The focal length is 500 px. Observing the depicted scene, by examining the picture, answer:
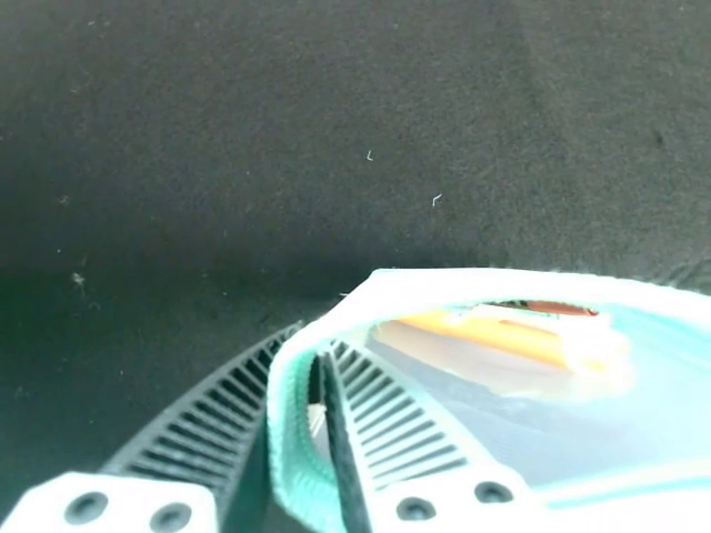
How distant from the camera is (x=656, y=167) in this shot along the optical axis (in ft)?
0.837

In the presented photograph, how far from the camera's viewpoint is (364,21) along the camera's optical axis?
0.800 ft

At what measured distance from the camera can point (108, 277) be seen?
0.241 m

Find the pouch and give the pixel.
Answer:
[622,434]

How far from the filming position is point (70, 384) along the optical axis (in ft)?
0.797

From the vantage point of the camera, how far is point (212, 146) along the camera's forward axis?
24.1 cm

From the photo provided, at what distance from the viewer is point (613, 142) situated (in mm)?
253

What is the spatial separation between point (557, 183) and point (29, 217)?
254mm

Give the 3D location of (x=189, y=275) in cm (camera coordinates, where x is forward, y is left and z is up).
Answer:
(24.4, 7.4, -0.8)

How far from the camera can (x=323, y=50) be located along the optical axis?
9.55 inches

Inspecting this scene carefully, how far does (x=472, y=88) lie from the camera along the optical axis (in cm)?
24.7

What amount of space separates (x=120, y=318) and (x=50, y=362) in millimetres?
39

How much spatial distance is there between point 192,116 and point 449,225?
5.29 inches

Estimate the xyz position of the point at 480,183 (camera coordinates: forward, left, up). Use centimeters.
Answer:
(25.0, -6.8, 3.7)

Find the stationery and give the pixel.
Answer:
(500, 332)

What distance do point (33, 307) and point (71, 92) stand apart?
0.102m
